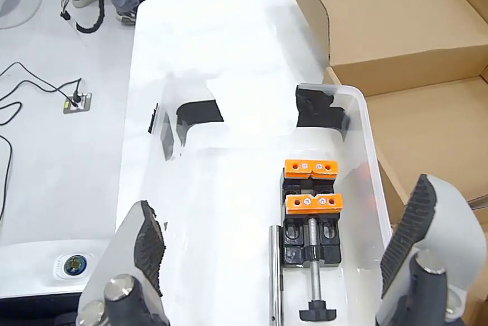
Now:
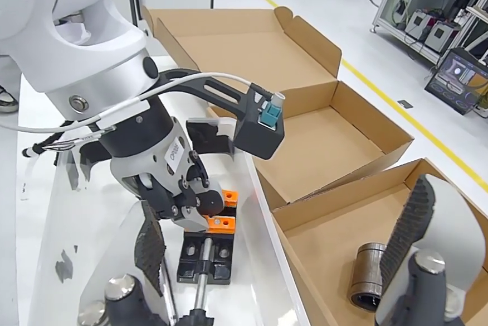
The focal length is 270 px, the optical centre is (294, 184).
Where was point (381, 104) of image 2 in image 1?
out of view
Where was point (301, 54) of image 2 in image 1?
[457, 1]
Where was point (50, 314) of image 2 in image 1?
hidden
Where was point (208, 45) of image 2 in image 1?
out of view
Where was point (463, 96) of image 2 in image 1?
out of view
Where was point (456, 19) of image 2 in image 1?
out of view
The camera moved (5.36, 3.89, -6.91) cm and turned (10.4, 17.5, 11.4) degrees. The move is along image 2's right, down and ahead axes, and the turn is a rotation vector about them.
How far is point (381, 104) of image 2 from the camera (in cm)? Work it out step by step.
In image 1: out of view, so can't triangulate
Estimated depth ~ 226.5 cm
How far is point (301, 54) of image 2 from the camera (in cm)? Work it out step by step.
In image 1: (457, 1)
Lens distortion: too large to triangulate
Estimated depth ~ 60.8 cm
